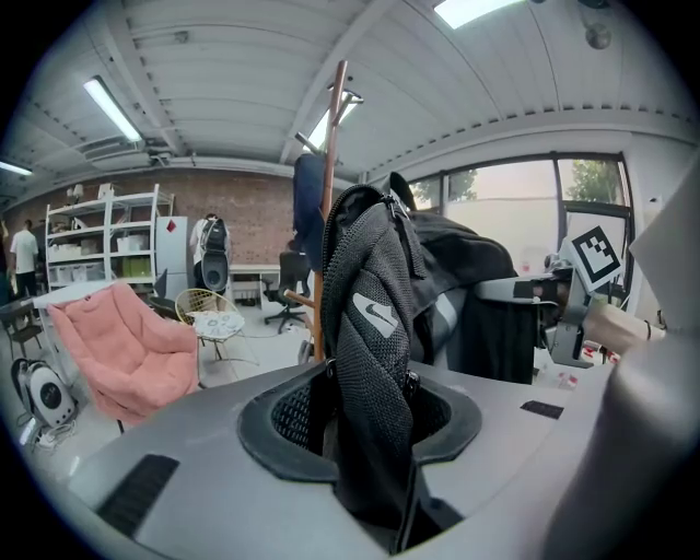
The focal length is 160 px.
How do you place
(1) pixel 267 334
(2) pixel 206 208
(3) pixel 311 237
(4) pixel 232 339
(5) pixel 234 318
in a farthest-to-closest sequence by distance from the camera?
(2) pixel 206 208, (1) pixel 267 334, (4) pixel 232 339, (5) pixel 234 318, (3) pixel 311 237

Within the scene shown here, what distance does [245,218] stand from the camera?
2.620 metres

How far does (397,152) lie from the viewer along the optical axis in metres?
2.390

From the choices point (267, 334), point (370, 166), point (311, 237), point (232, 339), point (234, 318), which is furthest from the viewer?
point (370, 166)

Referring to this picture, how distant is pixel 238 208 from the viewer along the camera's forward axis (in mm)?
2525

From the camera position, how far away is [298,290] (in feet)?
6.787

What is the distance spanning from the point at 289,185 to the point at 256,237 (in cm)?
122.7

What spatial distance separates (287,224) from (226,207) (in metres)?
1.172

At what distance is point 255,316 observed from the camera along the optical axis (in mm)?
2302

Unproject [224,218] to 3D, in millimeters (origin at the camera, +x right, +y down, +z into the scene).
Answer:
(-2276, -1089, 2427)

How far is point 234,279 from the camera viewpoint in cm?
265.4

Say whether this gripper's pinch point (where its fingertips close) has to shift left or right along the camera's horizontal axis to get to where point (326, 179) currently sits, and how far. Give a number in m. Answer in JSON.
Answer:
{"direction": "left", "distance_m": 0.072}

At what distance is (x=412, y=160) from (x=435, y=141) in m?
0.500

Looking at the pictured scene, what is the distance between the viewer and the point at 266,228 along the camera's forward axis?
9.354 feet

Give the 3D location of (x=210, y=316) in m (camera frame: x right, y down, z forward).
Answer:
(-1.195, 0.317, 1.127)

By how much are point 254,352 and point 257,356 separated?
0.264 feet

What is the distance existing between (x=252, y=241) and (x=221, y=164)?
1461mm

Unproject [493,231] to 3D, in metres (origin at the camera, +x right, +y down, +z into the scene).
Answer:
(2.012, -0.682, 1.889)

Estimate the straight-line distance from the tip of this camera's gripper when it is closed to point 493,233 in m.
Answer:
2.778

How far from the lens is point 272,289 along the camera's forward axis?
2.000 m

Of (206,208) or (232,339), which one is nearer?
(232,339)

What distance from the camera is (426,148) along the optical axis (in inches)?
82.19

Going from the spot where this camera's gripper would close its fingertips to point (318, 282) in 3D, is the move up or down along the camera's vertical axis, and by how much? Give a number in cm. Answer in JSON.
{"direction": "up", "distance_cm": 4.4}

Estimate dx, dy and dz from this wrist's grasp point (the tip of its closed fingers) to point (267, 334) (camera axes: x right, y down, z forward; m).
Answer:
(-1.070, 0.636, 1.771)

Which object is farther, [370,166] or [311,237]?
[370,166]

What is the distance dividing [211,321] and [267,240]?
2177 mm

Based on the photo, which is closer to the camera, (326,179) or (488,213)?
(326,179)
